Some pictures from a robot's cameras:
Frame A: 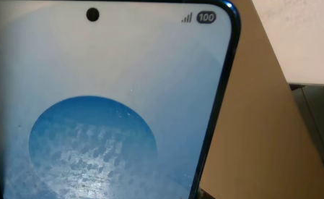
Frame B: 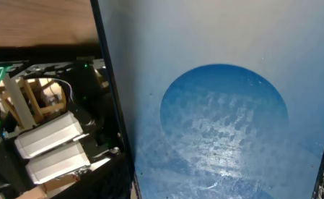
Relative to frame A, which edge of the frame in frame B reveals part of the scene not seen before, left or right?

left

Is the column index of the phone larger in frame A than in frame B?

no

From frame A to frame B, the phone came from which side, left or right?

left

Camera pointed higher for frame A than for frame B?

yes

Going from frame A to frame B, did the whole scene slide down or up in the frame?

up

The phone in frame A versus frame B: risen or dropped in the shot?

dropped

